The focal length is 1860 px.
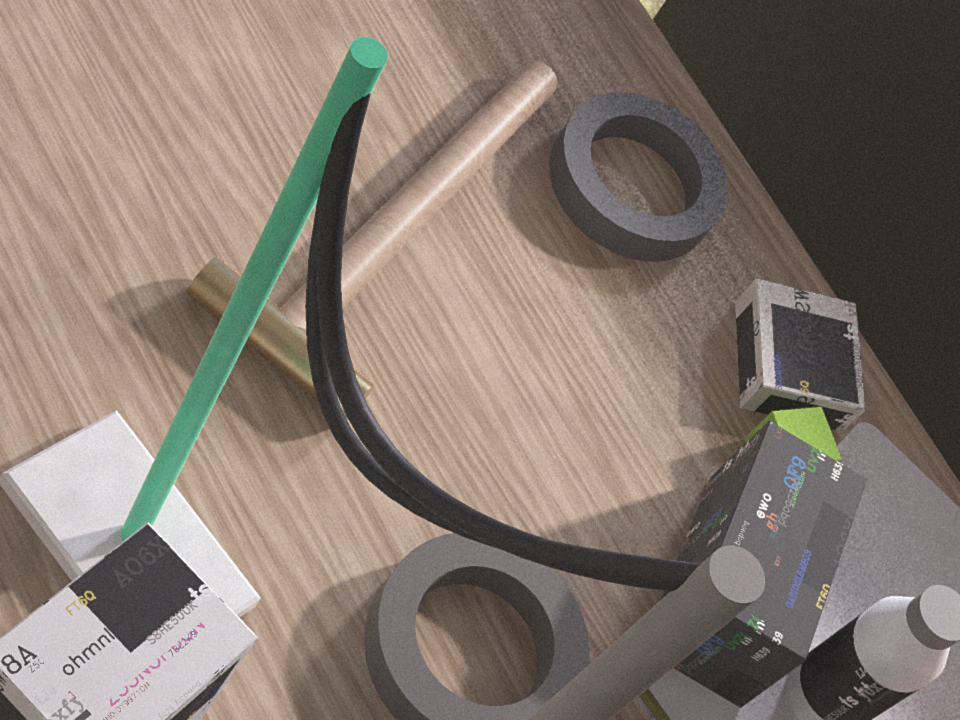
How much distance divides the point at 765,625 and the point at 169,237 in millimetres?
385

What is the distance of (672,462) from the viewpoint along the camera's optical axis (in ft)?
3.52

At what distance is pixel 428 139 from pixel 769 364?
0.808 ft

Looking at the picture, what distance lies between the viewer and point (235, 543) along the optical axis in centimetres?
94.8

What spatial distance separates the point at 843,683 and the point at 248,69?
19.39 inches

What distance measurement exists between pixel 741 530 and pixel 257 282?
364 millimetres

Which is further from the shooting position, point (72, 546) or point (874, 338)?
point (874, 338)

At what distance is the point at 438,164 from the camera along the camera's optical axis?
3.573ft

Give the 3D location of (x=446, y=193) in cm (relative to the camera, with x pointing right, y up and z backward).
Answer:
(-2.0, 9.7, -108.6)

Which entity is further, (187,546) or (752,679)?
(752,679)

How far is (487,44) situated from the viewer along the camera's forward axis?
1186 mm

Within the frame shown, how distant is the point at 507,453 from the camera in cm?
103.5

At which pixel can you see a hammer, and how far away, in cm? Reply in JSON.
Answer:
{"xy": [383, 227], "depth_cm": 105.0}

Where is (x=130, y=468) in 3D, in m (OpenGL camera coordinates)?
(-0.175, -0.054, -0.931)

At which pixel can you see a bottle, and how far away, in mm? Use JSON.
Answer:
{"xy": [877, 657], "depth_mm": 950}

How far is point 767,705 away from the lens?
1.01 m

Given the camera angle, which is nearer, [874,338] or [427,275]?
[427,275]

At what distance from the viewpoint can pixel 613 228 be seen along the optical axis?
1120 mm

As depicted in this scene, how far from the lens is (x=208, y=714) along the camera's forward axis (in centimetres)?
89.8
